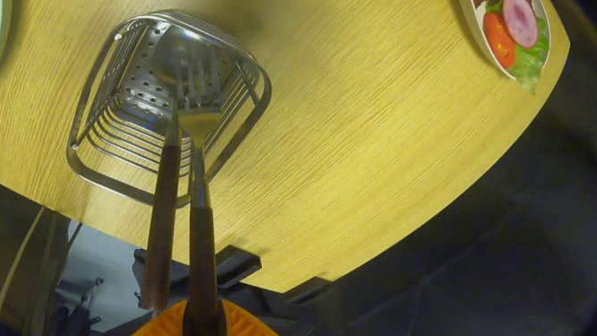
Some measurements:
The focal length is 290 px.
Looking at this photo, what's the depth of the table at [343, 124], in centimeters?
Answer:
25.1
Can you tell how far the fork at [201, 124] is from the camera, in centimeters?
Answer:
16.8
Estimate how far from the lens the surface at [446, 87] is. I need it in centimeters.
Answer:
24.8
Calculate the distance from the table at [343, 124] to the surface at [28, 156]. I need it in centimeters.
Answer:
29.5
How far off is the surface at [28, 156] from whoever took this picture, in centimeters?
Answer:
18.9
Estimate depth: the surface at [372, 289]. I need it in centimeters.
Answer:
61.0
